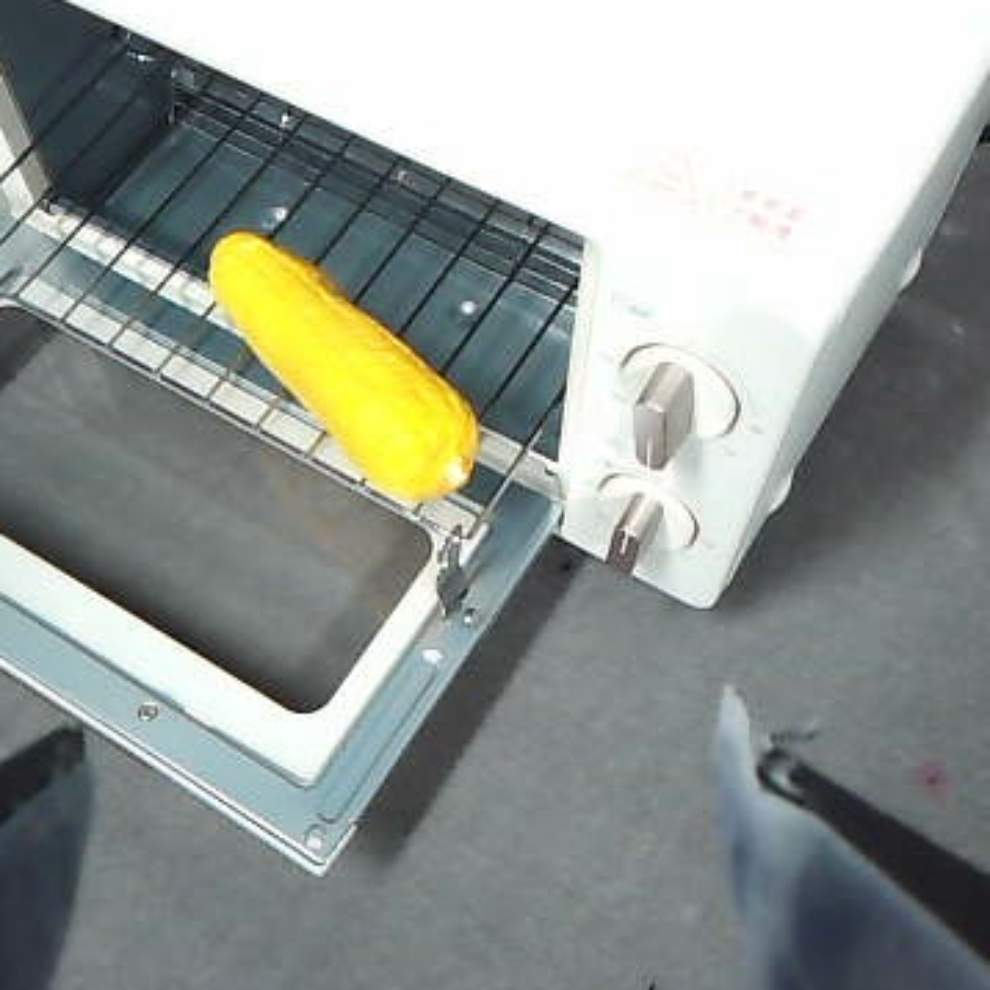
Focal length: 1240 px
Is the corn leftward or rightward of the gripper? Left.
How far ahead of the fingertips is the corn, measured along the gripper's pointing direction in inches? 11.9 inches.
